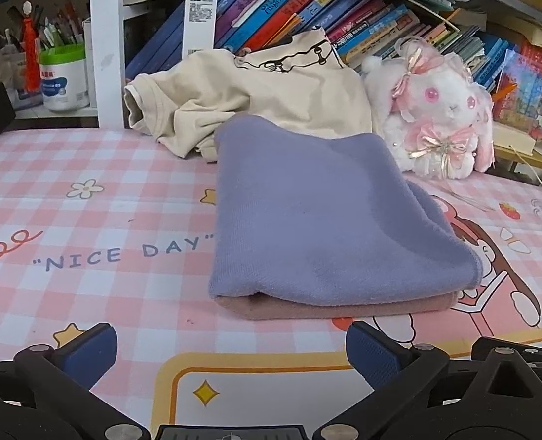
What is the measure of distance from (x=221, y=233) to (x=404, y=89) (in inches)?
12.25

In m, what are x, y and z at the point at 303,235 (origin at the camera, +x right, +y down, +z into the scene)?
(0.023, 0.011, 0.257)

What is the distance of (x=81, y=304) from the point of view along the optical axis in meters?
0.23

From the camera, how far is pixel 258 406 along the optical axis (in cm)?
19.4

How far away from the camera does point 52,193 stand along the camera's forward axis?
0.33 m

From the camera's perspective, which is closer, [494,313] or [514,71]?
[494,313]

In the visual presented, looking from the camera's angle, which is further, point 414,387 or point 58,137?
point 58,137

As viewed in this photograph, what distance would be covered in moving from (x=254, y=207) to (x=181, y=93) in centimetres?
23.0

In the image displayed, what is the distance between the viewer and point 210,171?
1.304 ft

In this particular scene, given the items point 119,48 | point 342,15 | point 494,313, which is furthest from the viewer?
point 342,15

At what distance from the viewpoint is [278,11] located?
47.0cm

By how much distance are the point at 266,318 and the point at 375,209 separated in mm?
128

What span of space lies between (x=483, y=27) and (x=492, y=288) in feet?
1.70

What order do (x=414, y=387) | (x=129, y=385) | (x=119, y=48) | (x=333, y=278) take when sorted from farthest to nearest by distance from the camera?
(x=119, y=48) > (x=333, y=278) > (x=129, y=385) > (x=414, y=387)

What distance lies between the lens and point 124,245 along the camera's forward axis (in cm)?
28.6

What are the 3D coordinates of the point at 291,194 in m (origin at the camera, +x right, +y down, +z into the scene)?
(0.017, -0.020, 0.292)

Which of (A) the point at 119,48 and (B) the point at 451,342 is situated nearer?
(B) the point at 451,342

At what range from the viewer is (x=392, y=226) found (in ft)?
0.91

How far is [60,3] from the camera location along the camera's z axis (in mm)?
533

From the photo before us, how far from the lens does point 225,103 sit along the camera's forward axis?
16.81 inches

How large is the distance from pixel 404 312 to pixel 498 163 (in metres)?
0.44

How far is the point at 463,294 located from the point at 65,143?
48.7 cm

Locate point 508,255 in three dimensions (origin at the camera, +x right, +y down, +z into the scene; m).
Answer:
(0.270, 0.036, 0.354)
